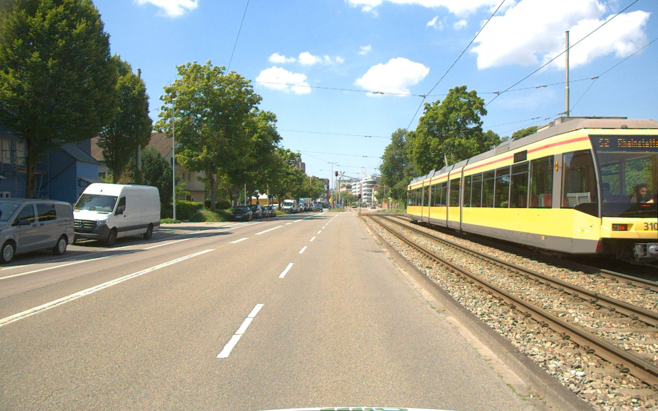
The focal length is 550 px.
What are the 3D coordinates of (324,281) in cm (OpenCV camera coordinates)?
(-20, 153, 1121)

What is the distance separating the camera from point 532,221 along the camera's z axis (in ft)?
49.7

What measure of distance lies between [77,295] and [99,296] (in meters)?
0.37

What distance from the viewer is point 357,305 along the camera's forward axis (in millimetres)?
8526

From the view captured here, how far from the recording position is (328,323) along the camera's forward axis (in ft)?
23.6

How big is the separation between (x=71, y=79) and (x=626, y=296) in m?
24.9

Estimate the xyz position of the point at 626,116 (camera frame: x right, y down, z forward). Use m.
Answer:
(6.64, -1.86, 12.57)

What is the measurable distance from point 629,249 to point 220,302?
8.73 meters

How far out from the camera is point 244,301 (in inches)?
344

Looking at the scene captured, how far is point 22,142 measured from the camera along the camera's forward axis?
3145cm

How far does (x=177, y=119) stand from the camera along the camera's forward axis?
53.2 m

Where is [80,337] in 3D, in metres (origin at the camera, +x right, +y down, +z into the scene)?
(-2.87, 1.46, 6.25)

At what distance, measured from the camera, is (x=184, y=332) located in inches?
259

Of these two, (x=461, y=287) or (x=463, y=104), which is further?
(x=463, y=104)

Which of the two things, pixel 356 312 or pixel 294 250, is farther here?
pixel 294 250

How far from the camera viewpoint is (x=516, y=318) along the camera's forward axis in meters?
7.50

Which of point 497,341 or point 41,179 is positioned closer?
point 497,341

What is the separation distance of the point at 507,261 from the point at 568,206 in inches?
117

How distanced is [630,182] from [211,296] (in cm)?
1168

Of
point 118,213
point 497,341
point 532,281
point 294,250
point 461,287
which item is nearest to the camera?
point 497,341

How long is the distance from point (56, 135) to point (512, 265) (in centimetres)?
2342

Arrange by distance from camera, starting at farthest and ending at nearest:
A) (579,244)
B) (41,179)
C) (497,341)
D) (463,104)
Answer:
(463,104) → (41,179) → (579,244) → (497,341)

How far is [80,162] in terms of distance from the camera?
32917 millimetres
